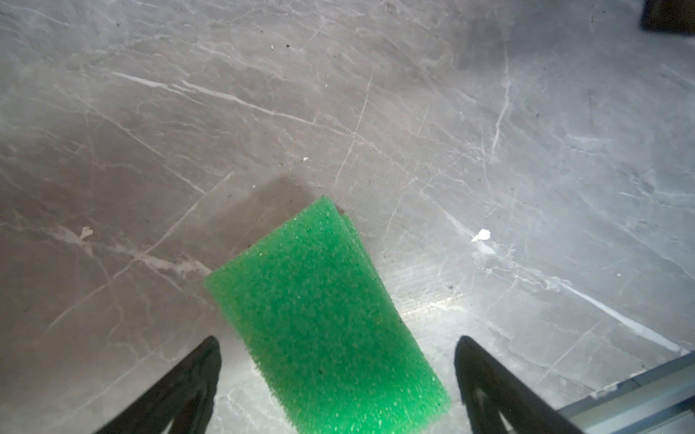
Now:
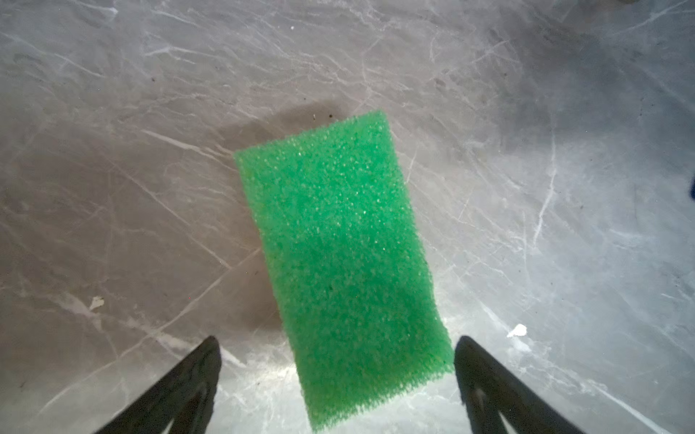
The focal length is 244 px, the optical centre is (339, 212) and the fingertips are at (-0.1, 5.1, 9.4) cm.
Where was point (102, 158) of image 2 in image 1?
[78, 101]
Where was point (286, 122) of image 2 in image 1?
[246, 54]
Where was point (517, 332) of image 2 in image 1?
[481, 236]
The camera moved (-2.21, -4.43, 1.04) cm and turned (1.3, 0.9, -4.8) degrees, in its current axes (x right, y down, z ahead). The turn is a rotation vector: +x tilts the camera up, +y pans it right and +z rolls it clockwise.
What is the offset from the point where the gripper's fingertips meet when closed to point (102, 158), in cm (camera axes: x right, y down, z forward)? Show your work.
Same point in image 1: (78, 101)
Lens distortion: small
Corrected for the turn = (78, 101) rotated by (-1.3, -0.9, 4.8) degrees = (83, 84)
Disparity in y = 84 − 158 = -74 px
Pixels from centre = 84 − 212 = -128 px
Depth = (focal length × move down − pixels from centre × move ahead) / disparity = (244 × (-4.43) − (-128) × 1.04) / (-74) = (-1080.92 − (-133.12)) / (-74) = -947.8 / (-74) = 12.8 cm
Right of the camera = (x − centre x) × depth / focal length = (102 − 339) × 12.8 / 244 = -12.4 cm
Down from the camera = (y − centre y) × depth / focal length = (158 − 212) × 12.8 / 244 = -2.8 cm
From the fingertips = (right, down, depth) − fingertips = (-12.4, -2.8, 12.8) − (-0.1, 5.1, 9.4) = (-12.3, -7.9, 3.4) cm
If I closed now, would that point be between the fingertips? no
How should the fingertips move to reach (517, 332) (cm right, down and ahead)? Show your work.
Same point in image 1: (481, 236)
Lens distortion: small, but non-square pixels can throw off triangulation
Depth ≈ 15.5 cm
Right of the camera ≈ 11.4 cm
Down from the camera ≈ 7.1 cm
From the fingertips = (right, down, depth) − fingertips = (11.4, 7.1, 15.5) − (-0.1, 5.1, 9.4) = (11.5, 2.0, 6.1) cm
If I closed now, would that point be between the fingertips? no
